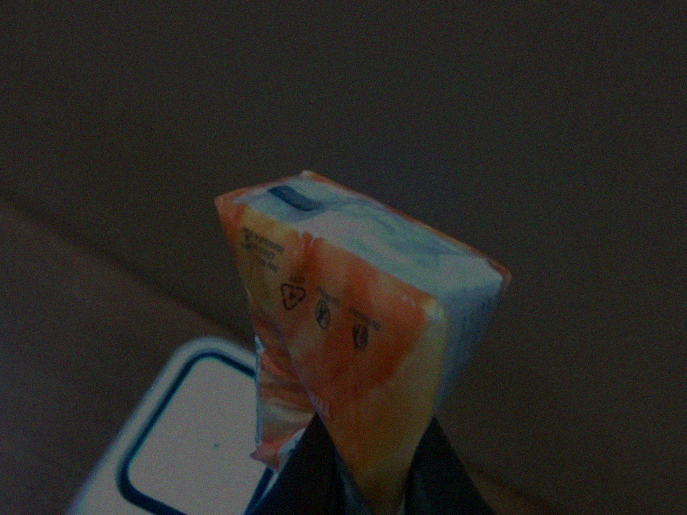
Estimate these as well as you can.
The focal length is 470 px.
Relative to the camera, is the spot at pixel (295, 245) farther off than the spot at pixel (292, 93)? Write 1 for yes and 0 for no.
0
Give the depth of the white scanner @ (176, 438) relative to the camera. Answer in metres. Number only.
0.248
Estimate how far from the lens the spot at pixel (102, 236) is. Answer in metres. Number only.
0.384
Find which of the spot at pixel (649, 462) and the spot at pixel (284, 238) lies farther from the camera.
spot at pixel (649, 462)
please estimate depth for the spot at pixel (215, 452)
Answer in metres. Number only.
0.249
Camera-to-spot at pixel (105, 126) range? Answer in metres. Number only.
0.317
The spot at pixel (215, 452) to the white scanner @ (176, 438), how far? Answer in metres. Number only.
0.021
